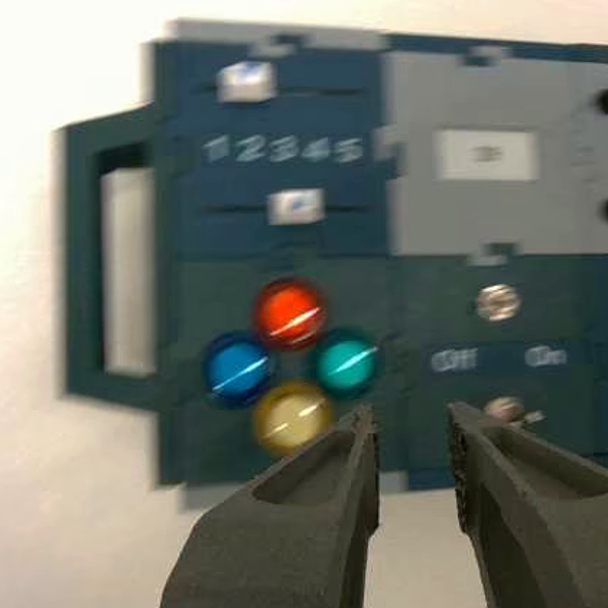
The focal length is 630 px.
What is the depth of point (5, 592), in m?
0.329
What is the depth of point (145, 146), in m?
0.281
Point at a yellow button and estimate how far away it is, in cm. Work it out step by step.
Location: (295, 407)
Opposite edges: (256, 438), (322, 394)
Size in the image = √((322 - 256)² + (438 - 394)²) = 79 px
Physical size ≈ 3.4 cm
Distance = focal length · physical size / size in the image = 630 · 3.4 / 79 = 27.1 cm
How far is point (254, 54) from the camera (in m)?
0.290
